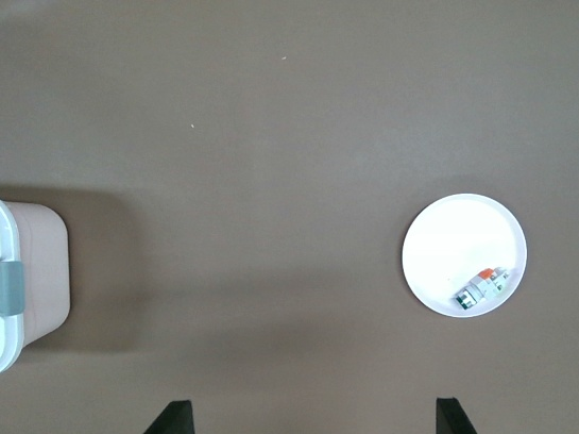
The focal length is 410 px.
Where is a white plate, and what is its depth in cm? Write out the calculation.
Pixel: (465, 233)
Opposite edges: (403, 255), (526, 255)
Apparent span = 526 - 403 = 123 px
Physical span ≈ 18.3 cm
Depth = focal length × physical span / apparent span = 410 × 18.3 / 123 = 61.0 cm
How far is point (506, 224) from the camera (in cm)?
61.0
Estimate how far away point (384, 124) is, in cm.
60.0
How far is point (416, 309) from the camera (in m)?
0.635
